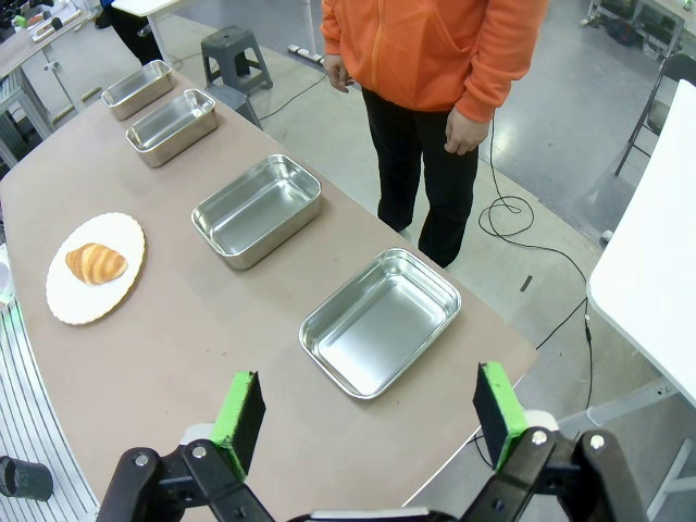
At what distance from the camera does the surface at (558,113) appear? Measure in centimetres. 206.2
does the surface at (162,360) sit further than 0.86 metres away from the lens nope
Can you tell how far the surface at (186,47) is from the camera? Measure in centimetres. 275.3
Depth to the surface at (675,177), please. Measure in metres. 0.632
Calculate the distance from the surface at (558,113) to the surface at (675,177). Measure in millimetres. 1722
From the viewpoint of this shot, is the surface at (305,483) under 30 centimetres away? nope
